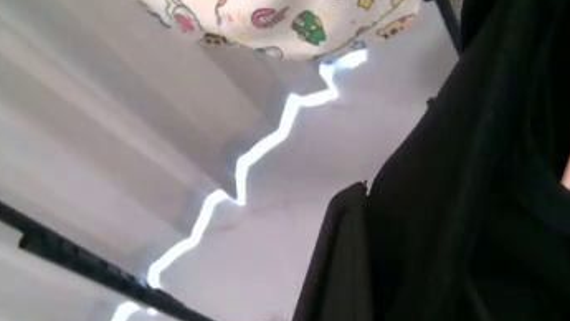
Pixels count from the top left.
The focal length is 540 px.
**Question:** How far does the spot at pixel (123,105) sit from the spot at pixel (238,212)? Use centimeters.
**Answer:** 43cm

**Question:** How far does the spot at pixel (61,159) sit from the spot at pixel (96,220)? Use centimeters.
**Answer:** 18cm

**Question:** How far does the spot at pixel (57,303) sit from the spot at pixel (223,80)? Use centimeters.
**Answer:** 71cm

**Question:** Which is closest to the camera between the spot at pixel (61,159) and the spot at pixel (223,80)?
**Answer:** the spot at pixel (61,159)

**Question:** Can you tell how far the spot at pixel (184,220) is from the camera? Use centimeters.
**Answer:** 151cm

